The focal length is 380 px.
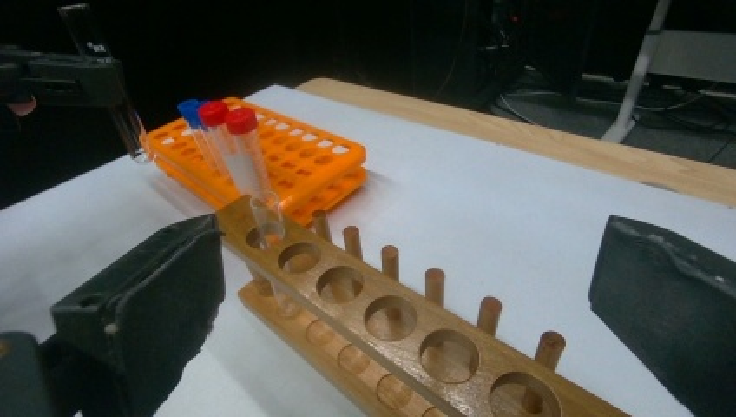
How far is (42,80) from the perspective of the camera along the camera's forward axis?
20.6 centimetres

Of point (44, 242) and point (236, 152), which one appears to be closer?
point (236, 152)

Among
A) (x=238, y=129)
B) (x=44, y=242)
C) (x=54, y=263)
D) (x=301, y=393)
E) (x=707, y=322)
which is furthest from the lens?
(x=44, y=242)

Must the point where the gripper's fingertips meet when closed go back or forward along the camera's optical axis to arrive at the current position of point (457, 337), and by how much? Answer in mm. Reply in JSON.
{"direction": "forward", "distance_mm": 44}

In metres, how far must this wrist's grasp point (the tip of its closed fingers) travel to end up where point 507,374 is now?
0.073

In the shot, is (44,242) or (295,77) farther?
(295,77)

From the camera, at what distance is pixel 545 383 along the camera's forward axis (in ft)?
0.439

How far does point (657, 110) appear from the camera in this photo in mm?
1562

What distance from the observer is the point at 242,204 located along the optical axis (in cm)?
23.8

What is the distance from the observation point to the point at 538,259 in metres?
0.286

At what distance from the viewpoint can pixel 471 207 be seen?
341 mm

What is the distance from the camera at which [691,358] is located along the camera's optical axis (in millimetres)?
65

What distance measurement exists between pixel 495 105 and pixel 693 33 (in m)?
0.737

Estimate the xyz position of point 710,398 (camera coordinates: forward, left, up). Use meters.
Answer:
(0.063, -0.058, -0.032)

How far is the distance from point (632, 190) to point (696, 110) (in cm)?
172.1

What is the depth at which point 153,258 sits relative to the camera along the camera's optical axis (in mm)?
67

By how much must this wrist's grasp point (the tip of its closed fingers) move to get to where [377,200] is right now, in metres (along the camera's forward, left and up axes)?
(0.251, -0.002, 0.017)

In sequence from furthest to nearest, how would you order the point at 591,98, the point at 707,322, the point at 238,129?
the point at 591,98 > the point at 238,129 > the point at 707,322

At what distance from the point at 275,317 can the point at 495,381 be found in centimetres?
16.1

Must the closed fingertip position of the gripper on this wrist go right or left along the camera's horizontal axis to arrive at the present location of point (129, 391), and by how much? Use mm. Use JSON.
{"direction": "left", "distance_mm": 46}

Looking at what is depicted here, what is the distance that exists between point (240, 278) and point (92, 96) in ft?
0.528

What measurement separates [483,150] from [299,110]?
0.270 metres

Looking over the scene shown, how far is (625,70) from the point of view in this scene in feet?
5.883

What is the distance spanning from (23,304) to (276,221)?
10.50 inches

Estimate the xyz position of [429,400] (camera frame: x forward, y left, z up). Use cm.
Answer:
(14.2, -2.4, -7.2)

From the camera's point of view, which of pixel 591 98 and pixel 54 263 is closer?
pixel 54 263

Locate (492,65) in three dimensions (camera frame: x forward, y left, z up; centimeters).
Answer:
(171.0, -57.2, 65.7)
